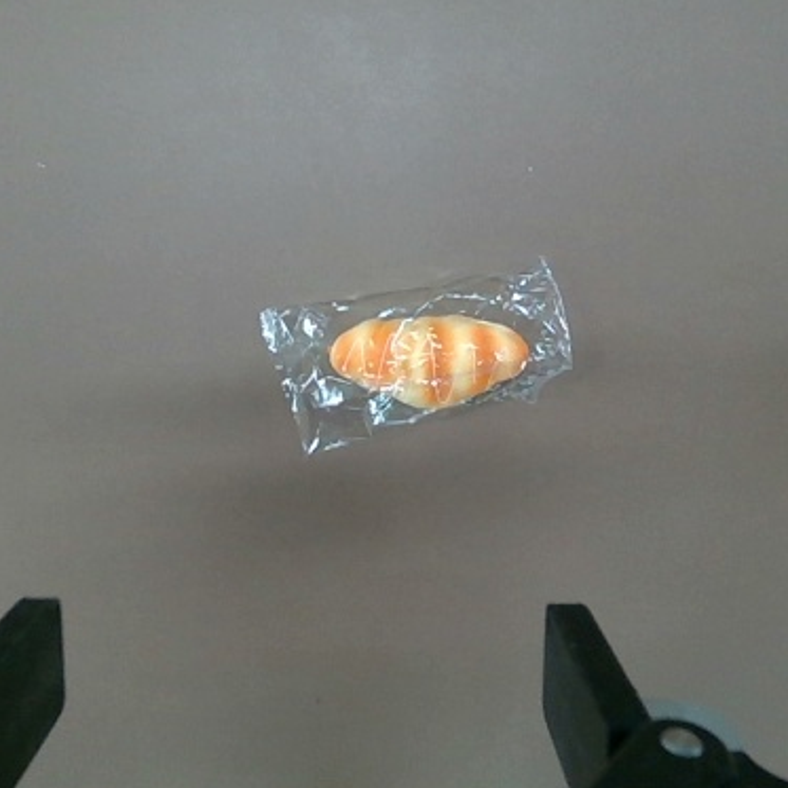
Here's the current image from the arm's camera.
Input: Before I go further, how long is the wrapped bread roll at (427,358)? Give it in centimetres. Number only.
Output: 12.7
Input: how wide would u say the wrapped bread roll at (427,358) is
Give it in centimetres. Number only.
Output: 6.2
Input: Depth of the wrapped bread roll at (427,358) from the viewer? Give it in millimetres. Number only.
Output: 527
